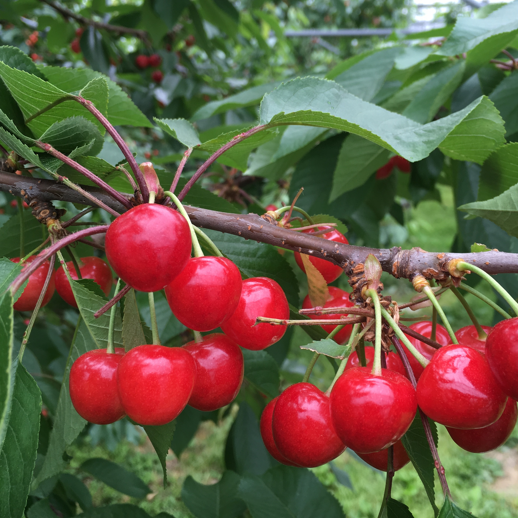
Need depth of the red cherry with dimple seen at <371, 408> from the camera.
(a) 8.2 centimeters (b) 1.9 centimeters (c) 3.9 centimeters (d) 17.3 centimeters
(d) 17.3 centimeters
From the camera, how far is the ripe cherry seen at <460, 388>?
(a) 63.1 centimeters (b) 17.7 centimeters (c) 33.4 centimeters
(b) 17.7 centimeters
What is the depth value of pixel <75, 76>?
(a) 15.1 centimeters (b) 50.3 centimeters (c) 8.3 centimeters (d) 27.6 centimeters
(d) 27.6 centimeters
